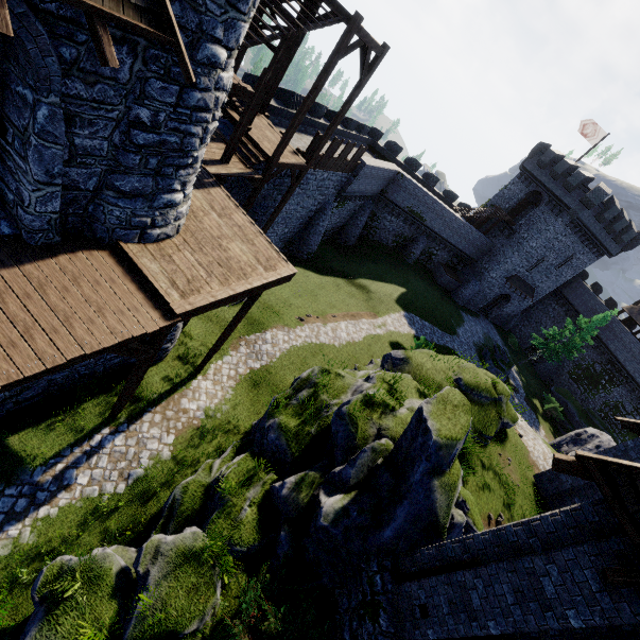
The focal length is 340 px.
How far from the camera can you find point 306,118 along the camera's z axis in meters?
22.7

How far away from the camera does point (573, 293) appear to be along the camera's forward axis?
145 feet

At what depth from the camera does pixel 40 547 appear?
852 cm

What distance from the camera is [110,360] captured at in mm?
11465

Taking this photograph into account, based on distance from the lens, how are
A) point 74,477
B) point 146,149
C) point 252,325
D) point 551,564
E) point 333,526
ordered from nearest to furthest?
1. point 551,564
2. point 146,149
3. point 333,526
4. point 74,477
5. point 252,325

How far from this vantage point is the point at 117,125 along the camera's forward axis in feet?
21.5

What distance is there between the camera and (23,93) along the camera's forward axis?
545cm

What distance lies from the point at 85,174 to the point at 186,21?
3.38m

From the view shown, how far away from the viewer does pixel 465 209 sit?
38.7m

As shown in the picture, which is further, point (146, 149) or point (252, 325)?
point (252, 325)

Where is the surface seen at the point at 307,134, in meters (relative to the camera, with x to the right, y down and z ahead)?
(-0.88, -13.07, 24.21)

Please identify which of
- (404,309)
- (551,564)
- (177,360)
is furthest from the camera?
(404,309)

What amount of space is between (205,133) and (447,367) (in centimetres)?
1450

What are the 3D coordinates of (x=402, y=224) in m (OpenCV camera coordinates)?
(8.98, -10.29, 36.84)

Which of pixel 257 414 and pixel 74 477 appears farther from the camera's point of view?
pixel 257 414

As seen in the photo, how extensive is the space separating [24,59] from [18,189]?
231 centimetres

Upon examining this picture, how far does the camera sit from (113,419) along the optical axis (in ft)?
36.2

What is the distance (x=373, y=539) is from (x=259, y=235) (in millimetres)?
9870

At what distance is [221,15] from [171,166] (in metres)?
3.06

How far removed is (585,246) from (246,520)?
44785 millimetres

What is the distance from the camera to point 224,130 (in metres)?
16.1

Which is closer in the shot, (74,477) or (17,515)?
(17,515)

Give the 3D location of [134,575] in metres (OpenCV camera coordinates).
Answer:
(-4.47, 6.17, 8.13)
